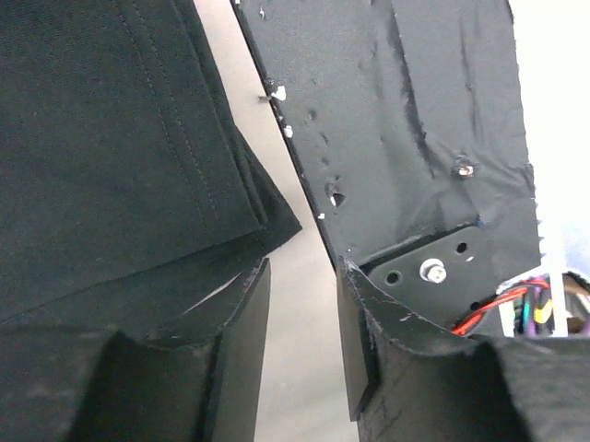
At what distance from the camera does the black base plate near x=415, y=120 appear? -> 16.6cm
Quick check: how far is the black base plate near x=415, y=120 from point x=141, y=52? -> 11.9cm
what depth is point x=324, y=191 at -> 17.4cm
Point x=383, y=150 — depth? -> 17.1cm
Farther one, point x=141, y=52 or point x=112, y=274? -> point x=112, y=274
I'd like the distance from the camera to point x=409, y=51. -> 15.3cm
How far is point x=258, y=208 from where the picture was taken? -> 15.9cm
